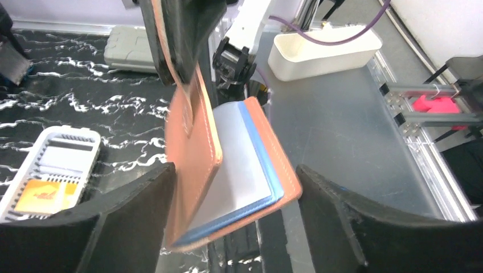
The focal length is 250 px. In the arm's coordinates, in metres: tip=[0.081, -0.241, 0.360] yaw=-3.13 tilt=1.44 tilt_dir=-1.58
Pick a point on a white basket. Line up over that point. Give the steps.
White basket: pixel (82, 136)
Going straight down, the gripper lands at: (233, 168)
Gap right in the picture ≈ -0.245 m
Gap up in the picture ≈ 0.188 m
Picture right, in the arm's axes = (cos(yaw), sin(yaw)) = (cos(-3.13), sin(-3.13)) = (-1.000, -0.012)
Picture up, in the arm's axes = (-sin(yaw), cos(yaw)) = (0.012, -1.000)
Move = gap right * picture right + gap up * picture up = -0.245 * (-1.000, -0.012) + 0.188 * (0.012, -1.000) = (0.247, -0.185) m
Goal = tip + move = (0.081, -0.241) + (0.247, -0.185) = (0.328, -0.426) m
Distance to move = sqrt(0.247^2 + (-0.185)^2) = 0.309 m
Lined up to begin with (within 0.02 m)? 0.309 >= 0.02, so no
